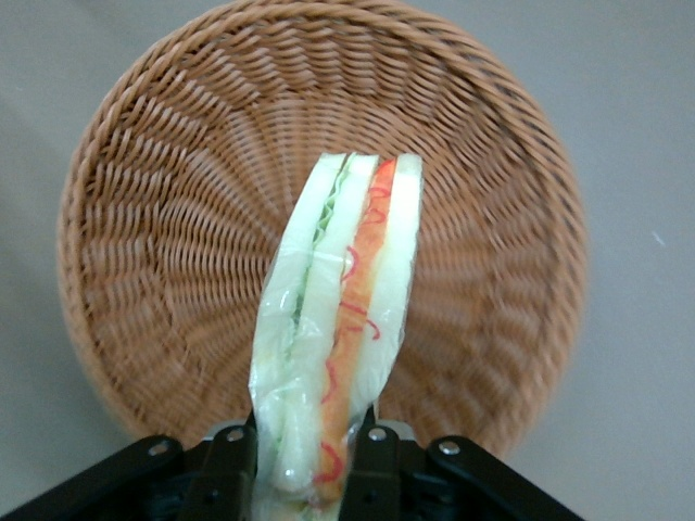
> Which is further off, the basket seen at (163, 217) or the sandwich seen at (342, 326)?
basket
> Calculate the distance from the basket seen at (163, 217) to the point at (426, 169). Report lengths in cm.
17.3
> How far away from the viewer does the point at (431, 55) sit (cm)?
21.1
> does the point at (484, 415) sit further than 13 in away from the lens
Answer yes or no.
no
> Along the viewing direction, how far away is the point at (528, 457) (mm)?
283
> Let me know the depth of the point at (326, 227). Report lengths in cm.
15.3
